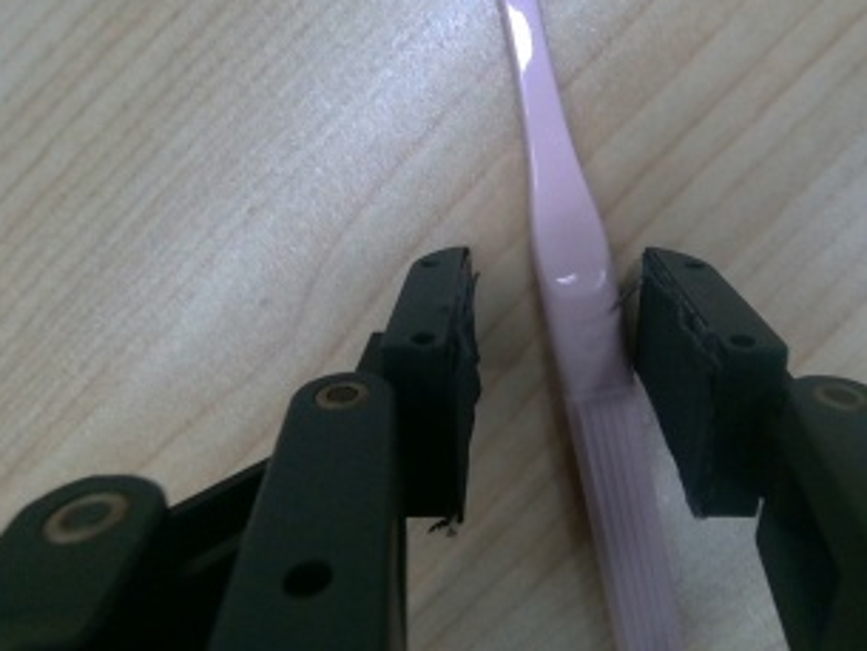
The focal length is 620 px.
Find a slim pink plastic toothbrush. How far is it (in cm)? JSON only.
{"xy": [569, 274], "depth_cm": 10.7}
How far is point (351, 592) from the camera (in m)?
0.05
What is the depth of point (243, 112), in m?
0.10
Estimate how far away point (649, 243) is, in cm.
11.1
